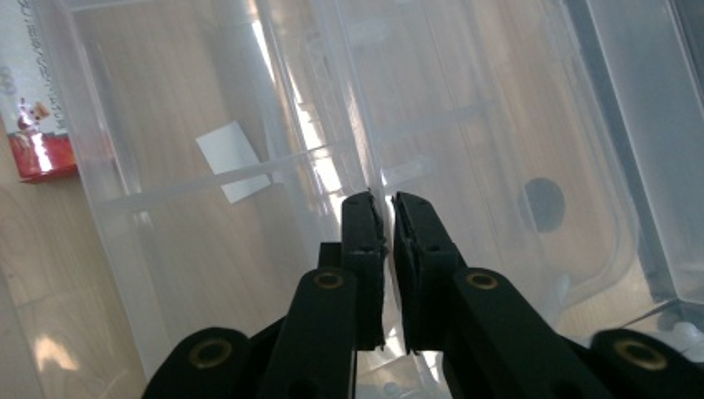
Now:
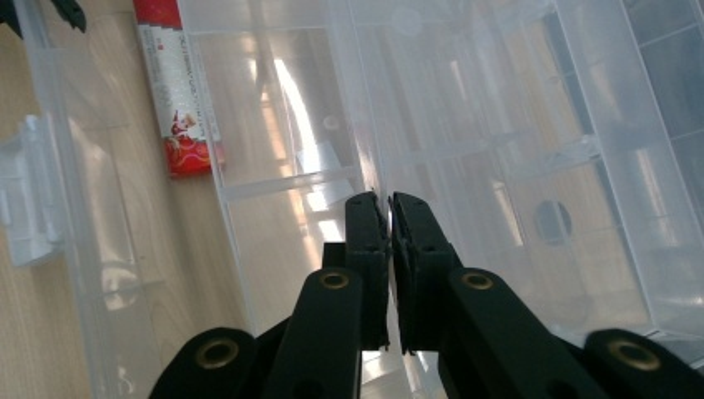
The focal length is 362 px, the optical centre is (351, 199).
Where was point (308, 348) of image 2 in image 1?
on the gripper
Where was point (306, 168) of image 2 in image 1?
[200, 160]
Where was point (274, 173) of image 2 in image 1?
[162, 168]
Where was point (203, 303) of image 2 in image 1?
[92, 322]
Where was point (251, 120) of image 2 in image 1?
[131, 103]
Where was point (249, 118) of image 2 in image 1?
[129, 101]
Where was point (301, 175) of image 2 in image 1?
[194, 168]
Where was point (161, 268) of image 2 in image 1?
[36, 287]
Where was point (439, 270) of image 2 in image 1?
on the gripper
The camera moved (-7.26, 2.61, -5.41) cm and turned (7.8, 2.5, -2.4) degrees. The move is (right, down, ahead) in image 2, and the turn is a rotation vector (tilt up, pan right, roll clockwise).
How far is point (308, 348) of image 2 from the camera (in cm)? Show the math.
Same point in image 1: it moves with the camera, so can't triangulate
Estimated depth ≈ 5.3 cm
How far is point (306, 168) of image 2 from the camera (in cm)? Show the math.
Same point in image 1: (200, 160)
Lens distortion: small
With the camera's turn undone = (200, 160) rotated by (-7.8, -2.5, 2.4) degrees = (183, 202)
Parallax in x = 183 - 306 = -123 px
Pixels from centre = 183 - 351 = -168 px
Depth = (focal length * move right - pixels from centre * move ahead) / parallax = (362 * (-7.26) - (-168) * (-5.41)) / (-123) = (-2628.12 - 908.88) / (-123) = -3537 / (-123) = 28.8 cm
